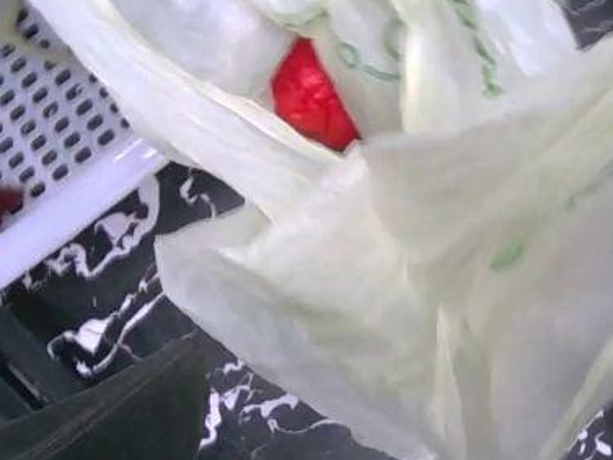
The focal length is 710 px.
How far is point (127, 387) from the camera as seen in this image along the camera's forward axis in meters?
0.117

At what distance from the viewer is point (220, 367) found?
1.290ft

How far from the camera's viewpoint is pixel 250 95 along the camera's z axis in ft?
0.888

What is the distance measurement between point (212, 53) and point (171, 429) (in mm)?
163

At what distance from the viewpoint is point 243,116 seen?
20.9 cm

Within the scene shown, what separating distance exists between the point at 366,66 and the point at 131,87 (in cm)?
7.4

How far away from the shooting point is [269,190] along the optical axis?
20.4 centimetres

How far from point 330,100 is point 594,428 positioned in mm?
225

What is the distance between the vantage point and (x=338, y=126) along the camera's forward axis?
27.2 centimetres

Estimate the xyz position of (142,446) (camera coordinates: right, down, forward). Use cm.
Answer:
(-2.6, 3.4, 11.6)

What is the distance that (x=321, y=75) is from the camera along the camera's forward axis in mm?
267

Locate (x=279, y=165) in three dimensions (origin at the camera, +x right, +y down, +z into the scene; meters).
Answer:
(-0.007, -0.018, 0.204)

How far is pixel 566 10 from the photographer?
34.3 cm

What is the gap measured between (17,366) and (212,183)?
0.505 feet

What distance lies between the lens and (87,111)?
0.392m

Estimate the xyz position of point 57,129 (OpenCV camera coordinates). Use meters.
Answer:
(-0.130, -0.053, 0.401)
